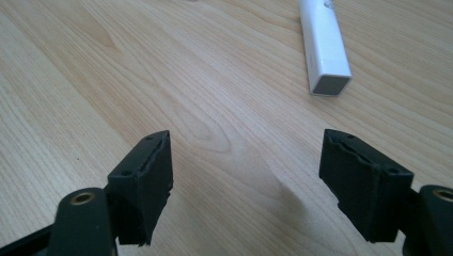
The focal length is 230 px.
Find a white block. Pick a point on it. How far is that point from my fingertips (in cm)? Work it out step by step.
Where the fingertips would meet: pixel (244, 145), depth ~ 11.2 cm
White block: pixel (324, 48), depth ~ 14.5 cm
Ahead = object depth - fingertip depth = 14.5 - 11.2 = 3.3 cm
Right of the fingertips ~ 5.3 cm
Down from the fingertips ~ -5.9 cm
Total distance = sqrt(ahead**2 + right**2 + down**2) = sqrt(3.3**2 + 5.3**2 + (-5.9)**2) = 8.6 cm
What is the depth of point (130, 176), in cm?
6.3
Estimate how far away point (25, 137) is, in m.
0.127
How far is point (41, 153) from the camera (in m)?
0.122
